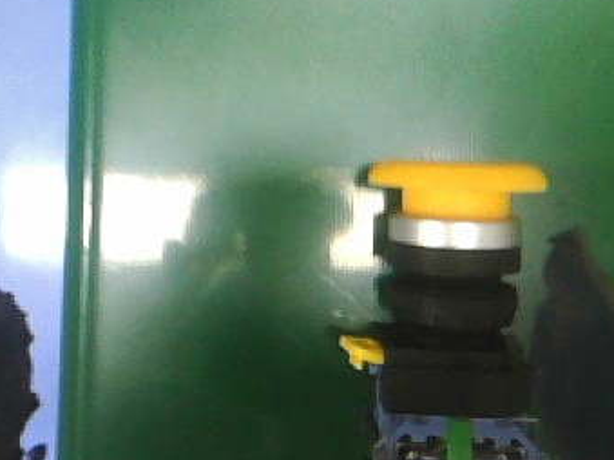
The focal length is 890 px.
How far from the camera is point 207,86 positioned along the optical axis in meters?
0.217

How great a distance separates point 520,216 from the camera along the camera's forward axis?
8.68 inches

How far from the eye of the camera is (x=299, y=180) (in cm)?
21.9

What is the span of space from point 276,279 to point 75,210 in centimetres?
5.3

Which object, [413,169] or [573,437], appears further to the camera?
[413,169]

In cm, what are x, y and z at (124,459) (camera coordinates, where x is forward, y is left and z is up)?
(22.2, 4.4, -5.5)

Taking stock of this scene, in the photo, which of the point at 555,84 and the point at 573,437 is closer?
the point at 573,437

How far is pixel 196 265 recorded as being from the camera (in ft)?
0.721

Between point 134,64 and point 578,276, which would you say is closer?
point 578,276

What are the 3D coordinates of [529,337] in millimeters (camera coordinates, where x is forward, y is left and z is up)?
(221, -54, -26)

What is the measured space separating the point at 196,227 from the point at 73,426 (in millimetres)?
57

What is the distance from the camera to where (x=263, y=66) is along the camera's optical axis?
0.712 ft

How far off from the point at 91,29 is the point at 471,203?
10.2 cm

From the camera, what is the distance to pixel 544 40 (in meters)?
0.218

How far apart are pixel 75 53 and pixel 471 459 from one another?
133 mm

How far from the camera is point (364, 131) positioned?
219 mm

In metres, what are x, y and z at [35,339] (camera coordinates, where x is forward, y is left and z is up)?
(0.285, 0.086, -0.034)

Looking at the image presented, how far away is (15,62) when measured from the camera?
28.1cm

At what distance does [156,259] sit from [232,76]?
49 millimetres

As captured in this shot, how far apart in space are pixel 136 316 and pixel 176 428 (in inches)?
1.13

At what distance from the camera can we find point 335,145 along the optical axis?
0.219 meters
